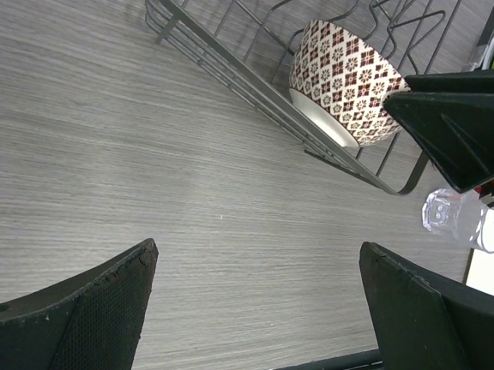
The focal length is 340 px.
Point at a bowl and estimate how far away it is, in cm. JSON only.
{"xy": [341, 80], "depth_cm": 23.1}
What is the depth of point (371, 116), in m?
0.239
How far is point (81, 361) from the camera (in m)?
0.087
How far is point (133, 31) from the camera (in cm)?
25.2
